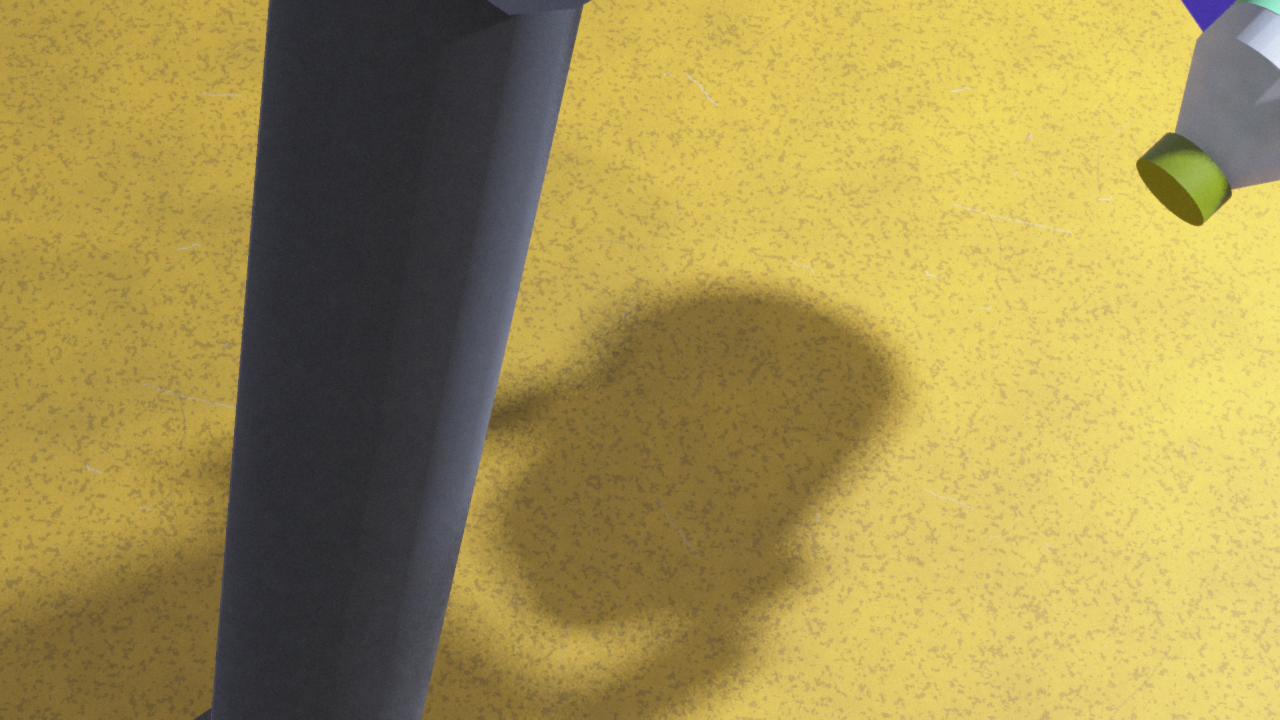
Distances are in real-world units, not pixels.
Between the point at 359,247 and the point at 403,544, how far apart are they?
8.7cm

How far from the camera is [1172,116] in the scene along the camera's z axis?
986 mm

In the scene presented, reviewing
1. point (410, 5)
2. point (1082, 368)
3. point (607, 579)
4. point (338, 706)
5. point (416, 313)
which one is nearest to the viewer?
point (410, 5)

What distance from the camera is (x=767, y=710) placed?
78.2 cm

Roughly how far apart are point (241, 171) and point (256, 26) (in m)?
0.086

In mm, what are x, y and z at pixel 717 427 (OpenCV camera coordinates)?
(31, 27, 854)

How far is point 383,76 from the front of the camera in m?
0.321

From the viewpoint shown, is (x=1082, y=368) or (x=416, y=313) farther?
(x=1082, y=368)

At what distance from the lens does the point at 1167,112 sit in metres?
0.987

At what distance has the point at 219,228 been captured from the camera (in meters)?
0.884

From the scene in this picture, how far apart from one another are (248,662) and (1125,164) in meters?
0.611

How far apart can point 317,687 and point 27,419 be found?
40.5 cm

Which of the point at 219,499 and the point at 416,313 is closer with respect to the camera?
the point at 416,313

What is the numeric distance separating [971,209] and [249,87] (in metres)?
0.321

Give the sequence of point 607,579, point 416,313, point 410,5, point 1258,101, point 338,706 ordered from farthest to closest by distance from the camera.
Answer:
1. point 607,579
2. point 1258,101
3. point 338,706
4. point 416,313
5. point 410,5

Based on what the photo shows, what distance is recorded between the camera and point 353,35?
0.317 m

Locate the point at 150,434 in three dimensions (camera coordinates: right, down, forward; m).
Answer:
(-0.189, 0.029, 0.822)

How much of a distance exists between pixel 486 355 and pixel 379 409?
22mm

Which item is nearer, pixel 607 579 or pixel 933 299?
pixel 607 579

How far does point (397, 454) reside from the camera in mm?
393

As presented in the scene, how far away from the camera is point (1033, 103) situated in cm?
98.1

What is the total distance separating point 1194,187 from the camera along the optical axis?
687mm

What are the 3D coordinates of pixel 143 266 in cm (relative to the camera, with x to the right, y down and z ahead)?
(-20.2, -3.8, 86.9)
